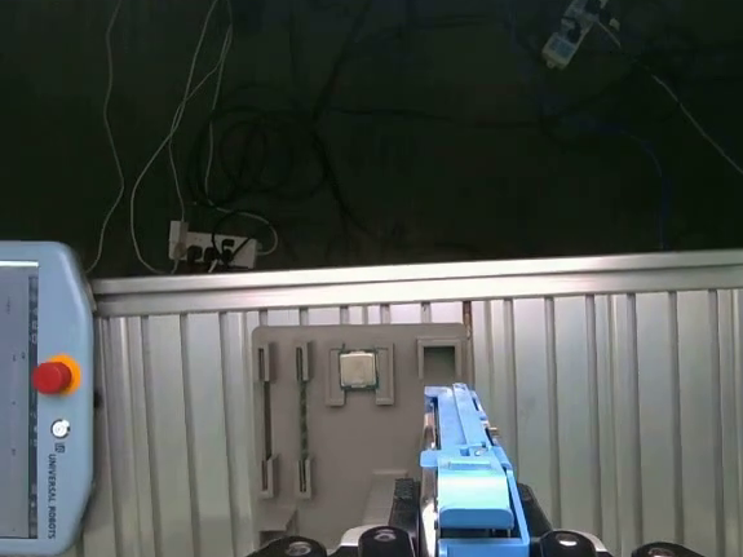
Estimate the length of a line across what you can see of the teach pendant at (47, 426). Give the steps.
True span ≈ 29.1 cm
Edge pixels: (47, 242), (47, 556)
Apparent span = 556 − 242 = 314 px
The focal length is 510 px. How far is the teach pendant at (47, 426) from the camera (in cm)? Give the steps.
Distance from the camera = focal length × true span ÷ apparent span = 510 × 29.1 ÷ 314 = 47.3 cm
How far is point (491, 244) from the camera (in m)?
1.318
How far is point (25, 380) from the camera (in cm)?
46.7
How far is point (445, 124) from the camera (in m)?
1.307
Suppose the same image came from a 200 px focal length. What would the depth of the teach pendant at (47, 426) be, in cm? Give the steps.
Distance from the camera = focal length × true span ÷ apparent span = 200 × 29.1 ÷ 314 = 18.5 cm
